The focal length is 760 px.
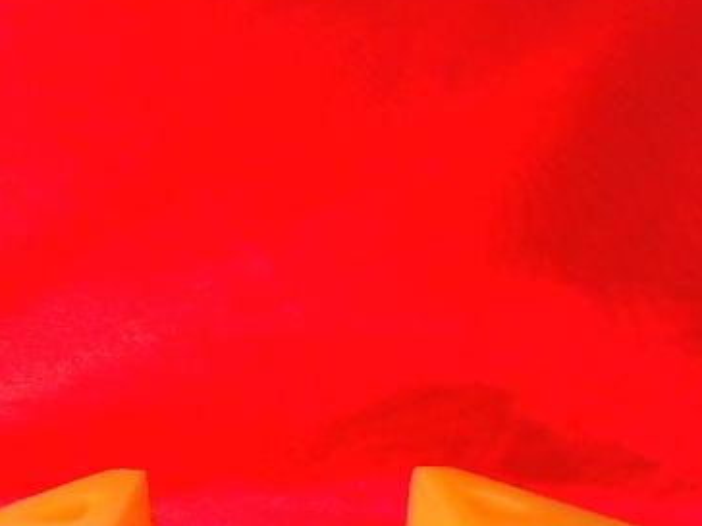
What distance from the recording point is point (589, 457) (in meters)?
0.125

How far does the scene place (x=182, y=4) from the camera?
0.100 m

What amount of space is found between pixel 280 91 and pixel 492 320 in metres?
0.046

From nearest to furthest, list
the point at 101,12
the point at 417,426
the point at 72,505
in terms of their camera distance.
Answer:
the point at 72,505 → the point at 101,12 → the point at 417,426

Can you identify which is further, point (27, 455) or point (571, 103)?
point (27, 455)

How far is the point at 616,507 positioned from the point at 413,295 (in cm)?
4.9

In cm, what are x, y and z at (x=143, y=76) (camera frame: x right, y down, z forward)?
(-3.0, -2.7, 10.7)

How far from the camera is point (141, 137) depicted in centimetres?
11.4

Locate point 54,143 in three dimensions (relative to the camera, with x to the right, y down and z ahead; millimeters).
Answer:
(-48, -19, 118)

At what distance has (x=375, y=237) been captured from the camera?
11.3 cm

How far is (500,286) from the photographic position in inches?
4.42

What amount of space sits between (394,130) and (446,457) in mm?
60

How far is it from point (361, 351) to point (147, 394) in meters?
0.046

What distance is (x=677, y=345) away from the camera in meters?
0.111

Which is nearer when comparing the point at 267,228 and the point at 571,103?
the point at 571,103

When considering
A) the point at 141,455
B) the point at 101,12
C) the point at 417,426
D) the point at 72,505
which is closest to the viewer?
the point at 72,505

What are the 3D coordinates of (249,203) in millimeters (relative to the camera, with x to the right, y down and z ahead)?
(-16, -9, 116)

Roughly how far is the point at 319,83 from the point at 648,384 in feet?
0.210

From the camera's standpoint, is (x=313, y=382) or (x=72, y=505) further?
(x=313, y=382)

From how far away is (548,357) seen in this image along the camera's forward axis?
117 millimetres

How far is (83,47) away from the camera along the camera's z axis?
10.7 cm

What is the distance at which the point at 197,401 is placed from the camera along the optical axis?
14.2 cm
